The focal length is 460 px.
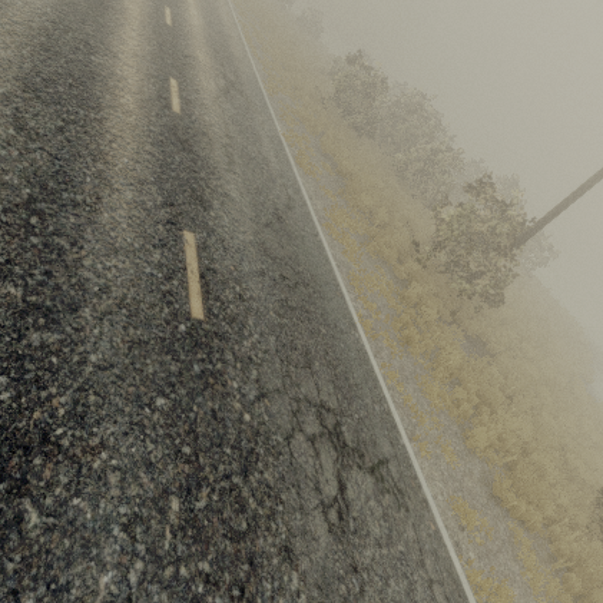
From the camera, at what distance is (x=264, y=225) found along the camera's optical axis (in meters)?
8.96

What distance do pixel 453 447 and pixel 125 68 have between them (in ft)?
33.0

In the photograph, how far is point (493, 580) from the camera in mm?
6669

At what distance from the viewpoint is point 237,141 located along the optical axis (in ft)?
36.0

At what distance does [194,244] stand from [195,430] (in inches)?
123

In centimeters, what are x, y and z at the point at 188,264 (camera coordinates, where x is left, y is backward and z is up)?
(157, -661, 54)

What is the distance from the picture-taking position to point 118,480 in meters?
4.09

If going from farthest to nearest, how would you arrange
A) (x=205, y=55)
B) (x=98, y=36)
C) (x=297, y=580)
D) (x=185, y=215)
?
(x=205, y=55)
(x=98, y=36)
(x=185, y=215)
(x=297, y=580)

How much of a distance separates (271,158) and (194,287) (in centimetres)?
657

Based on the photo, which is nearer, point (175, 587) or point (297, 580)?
point (175, 587)

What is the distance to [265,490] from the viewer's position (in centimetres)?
492

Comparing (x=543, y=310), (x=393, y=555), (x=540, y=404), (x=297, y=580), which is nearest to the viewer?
(x=297, y=580)

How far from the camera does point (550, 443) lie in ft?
36.5

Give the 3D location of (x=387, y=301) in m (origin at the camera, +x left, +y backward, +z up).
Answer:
(-2.12, -10.99, 0.02)

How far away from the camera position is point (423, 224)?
1726 centimetres

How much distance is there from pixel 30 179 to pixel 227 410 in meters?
3.72

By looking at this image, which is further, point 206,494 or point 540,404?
point 540,404

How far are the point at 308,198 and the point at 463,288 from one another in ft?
18.0

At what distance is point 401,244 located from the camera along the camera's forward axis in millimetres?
14349

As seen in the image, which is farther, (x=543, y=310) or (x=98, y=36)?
(x=543, y=310)

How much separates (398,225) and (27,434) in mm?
13119

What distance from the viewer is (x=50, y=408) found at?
4158mm

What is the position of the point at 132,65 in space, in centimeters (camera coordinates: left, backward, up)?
(360, -1001, 513)
